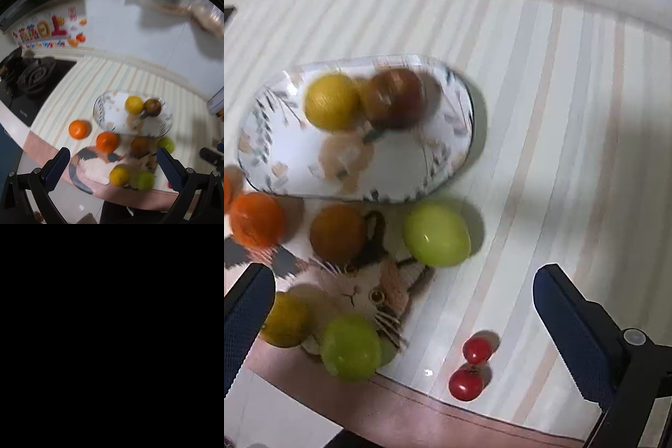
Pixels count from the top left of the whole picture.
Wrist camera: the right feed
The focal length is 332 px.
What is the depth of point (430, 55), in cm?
37.4
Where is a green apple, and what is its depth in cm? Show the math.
Pixel: (437, 234)
Edge pixels: (428, 201), (444, 267)
Size in pixels = √((444 - 428)² + (267 - 201)²) = 68 px
Physical size ≈ 5.8 cm
Distance from the camera = focal length × physical size / size in pixels = 332 × 5.8 / 68 = 28.3 cm
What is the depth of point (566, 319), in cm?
8.0
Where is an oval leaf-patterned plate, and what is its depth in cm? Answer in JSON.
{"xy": [405, 164], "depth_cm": 33.0}
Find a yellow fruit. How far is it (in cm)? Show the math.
Pixel: (331, 101)
Edge pixels: (328, 73), (335, 132)
Size in pixels = √((335 - 328)² + (132 - 73)²) = 59 px
Physical size ≈ 6.0 cm
Distance from the camera = focal length × physical size / size in pixels = 332 × 6.0 / 59 = 33.8 cm
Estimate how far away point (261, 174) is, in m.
0.362
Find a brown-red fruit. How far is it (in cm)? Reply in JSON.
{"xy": [394, 97], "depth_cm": 29.9}
